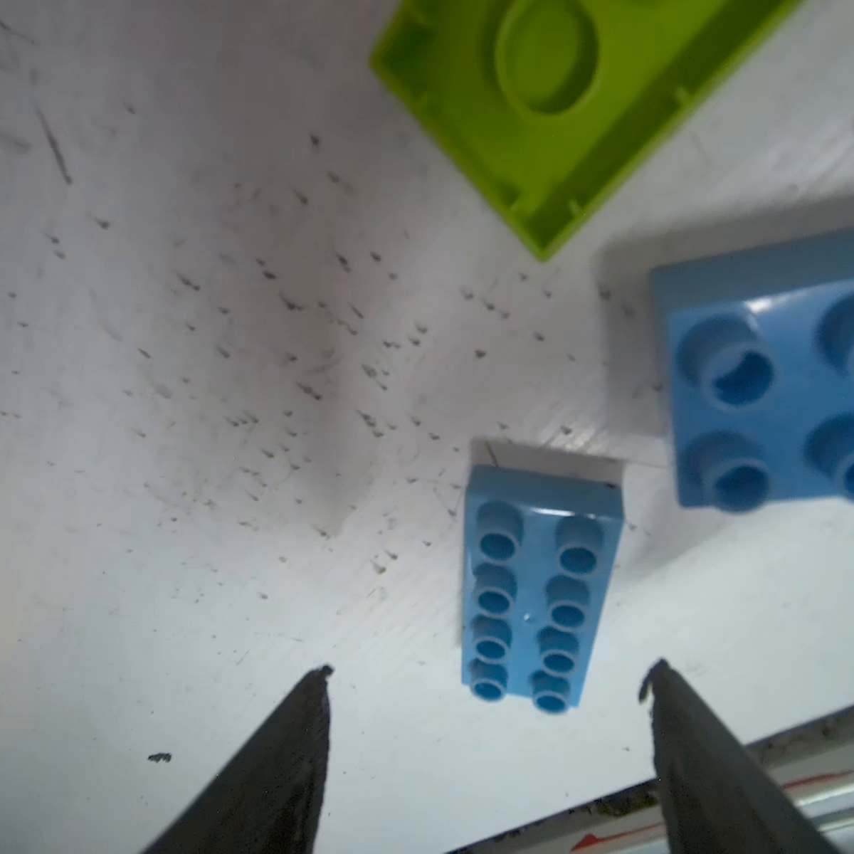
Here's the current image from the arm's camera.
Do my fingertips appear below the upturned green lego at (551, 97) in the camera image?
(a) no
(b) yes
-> b
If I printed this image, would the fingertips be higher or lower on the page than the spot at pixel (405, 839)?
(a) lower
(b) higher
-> b
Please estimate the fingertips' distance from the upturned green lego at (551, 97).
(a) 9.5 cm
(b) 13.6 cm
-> a
